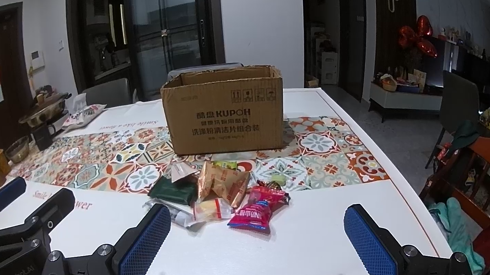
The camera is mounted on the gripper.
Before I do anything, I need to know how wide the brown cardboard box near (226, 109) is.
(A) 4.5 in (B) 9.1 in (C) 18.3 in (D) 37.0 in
B
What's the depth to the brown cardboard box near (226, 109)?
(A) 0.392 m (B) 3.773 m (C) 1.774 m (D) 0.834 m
A
